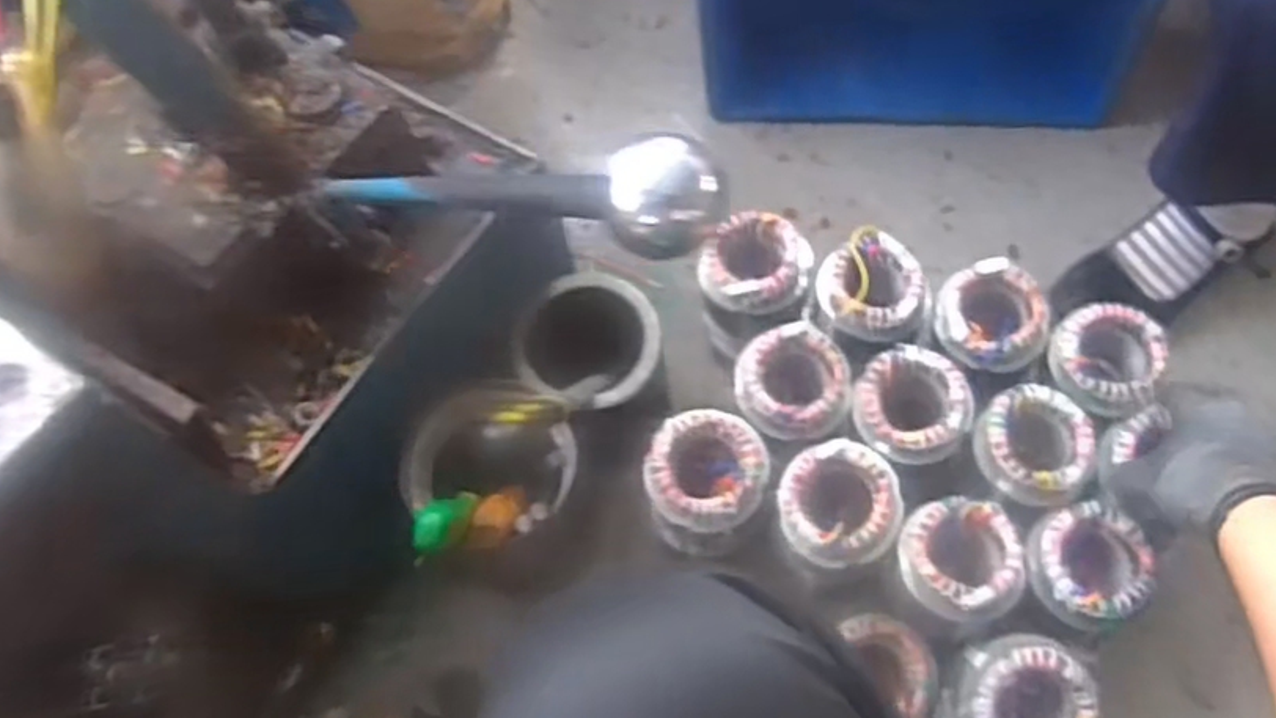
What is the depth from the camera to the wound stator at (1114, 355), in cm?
81.0
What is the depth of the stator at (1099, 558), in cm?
73.1
